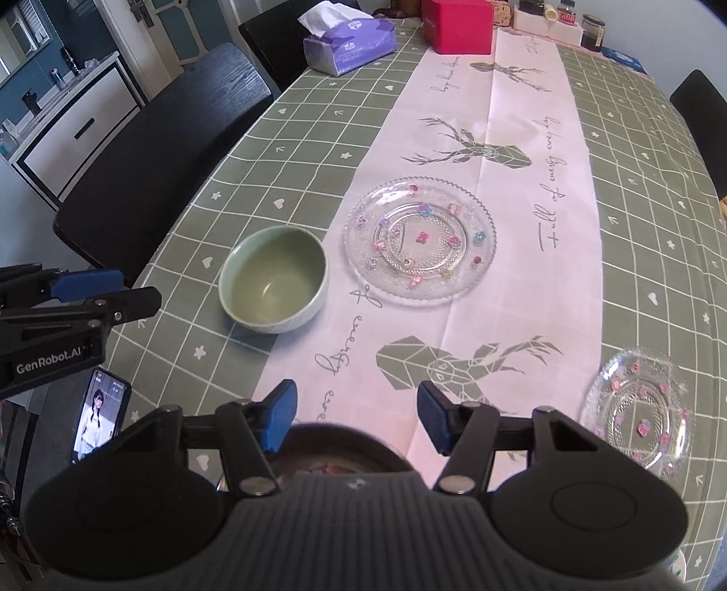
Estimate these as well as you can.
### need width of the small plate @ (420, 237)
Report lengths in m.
0.158 m.

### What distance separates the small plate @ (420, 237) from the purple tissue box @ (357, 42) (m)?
0.431 m.

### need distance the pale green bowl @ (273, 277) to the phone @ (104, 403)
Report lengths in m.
0.249 m.

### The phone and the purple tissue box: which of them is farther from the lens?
The purple tissue box.

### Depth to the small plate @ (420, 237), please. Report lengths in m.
0.339 m.

